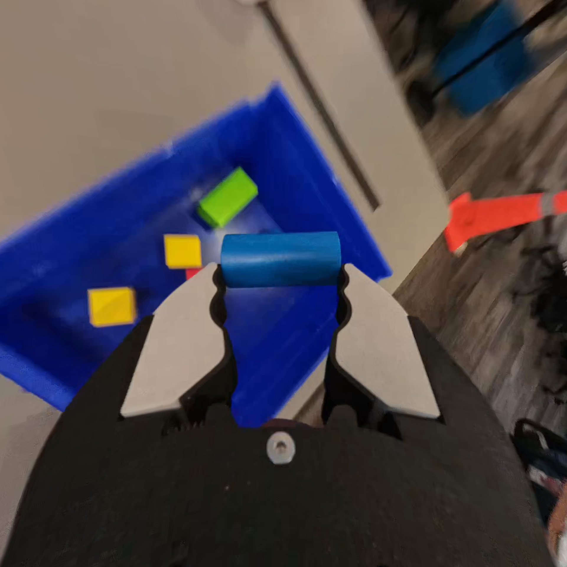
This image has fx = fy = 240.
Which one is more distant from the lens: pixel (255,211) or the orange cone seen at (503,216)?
The orange cone seen at (503,216)

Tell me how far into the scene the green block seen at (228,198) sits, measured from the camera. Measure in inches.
Approximately 9.7 in

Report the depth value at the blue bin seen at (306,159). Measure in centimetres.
Approximately 22.6 cm

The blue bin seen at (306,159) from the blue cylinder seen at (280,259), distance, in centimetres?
Approximately 15.2 cm

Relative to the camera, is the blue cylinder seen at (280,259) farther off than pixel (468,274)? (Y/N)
N

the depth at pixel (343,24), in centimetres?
Approximately 34.7 cm

